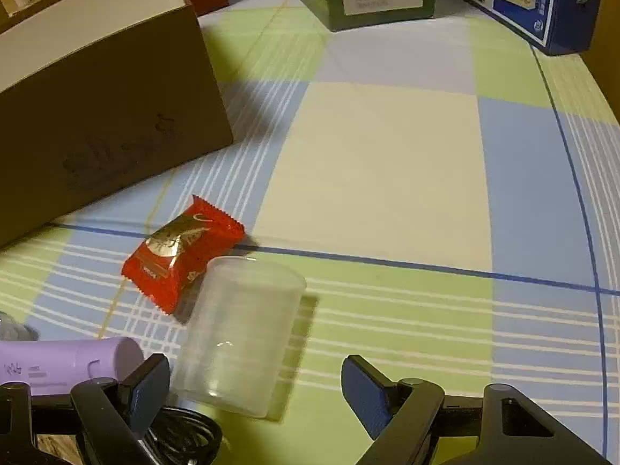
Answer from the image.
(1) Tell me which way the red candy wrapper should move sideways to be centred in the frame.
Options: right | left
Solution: right
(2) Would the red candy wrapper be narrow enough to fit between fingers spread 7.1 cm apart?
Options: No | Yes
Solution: Yes
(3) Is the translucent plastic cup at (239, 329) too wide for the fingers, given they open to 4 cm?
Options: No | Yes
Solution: Yes
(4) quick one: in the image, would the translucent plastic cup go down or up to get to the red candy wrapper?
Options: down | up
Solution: up
